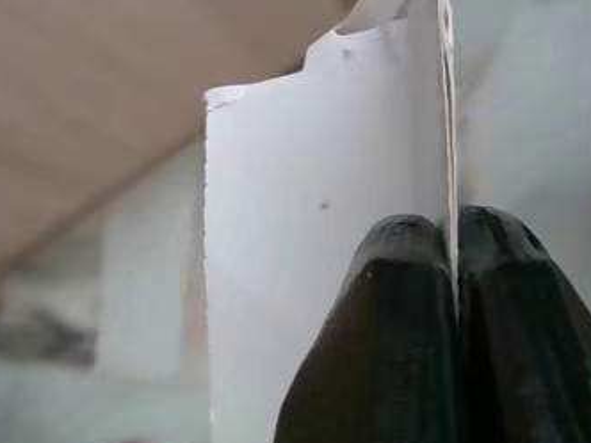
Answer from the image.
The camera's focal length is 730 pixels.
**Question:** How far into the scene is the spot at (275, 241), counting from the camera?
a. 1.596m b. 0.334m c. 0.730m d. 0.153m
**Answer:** d

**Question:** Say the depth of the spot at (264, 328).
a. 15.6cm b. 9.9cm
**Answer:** a

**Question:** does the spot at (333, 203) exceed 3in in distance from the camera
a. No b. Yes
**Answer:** b

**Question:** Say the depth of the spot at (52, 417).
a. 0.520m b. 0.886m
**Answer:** b

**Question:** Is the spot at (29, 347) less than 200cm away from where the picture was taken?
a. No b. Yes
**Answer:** b

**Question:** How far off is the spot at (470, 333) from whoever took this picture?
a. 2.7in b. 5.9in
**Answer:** a

